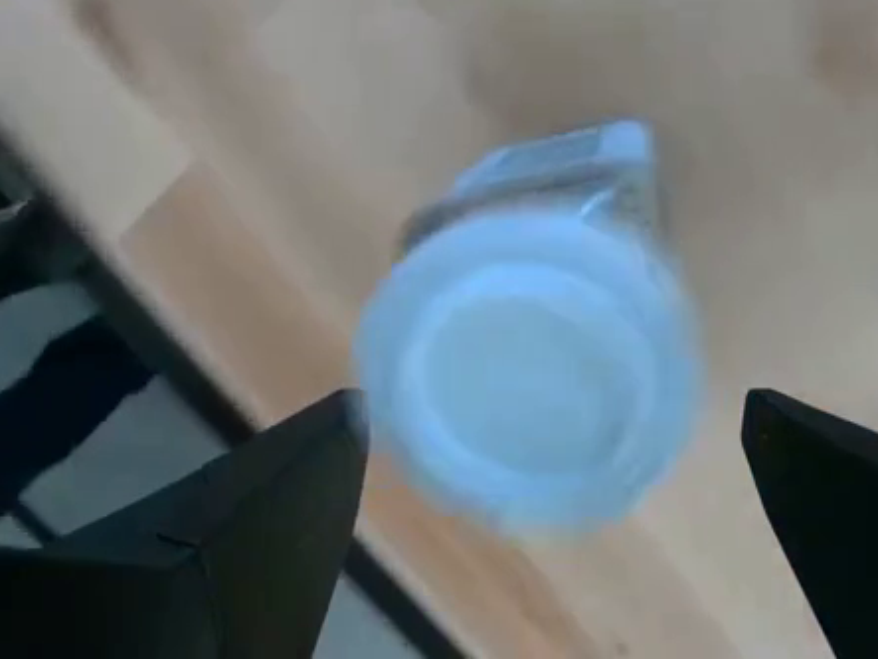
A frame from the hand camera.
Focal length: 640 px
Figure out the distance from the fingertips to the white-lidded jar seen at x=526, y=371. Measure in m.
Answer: I'd put it at 0.028 meters.
